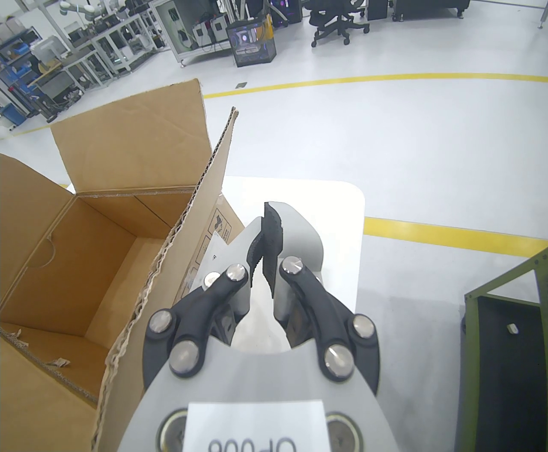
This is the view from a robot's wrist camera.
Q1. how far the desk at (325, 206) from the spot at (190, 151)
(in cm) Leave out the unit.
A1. 25.6

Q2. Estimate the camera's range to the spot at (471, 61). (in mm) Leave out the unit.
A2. 1475

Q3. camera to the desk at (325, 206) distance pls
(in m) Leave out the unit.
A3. 0.390

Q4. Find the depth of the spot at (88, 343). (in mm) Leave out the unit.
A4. 340

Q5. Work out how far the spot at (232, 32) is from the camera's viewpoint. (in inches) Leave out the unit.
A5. 87.4

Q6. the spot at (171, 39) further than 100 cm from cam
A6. yes

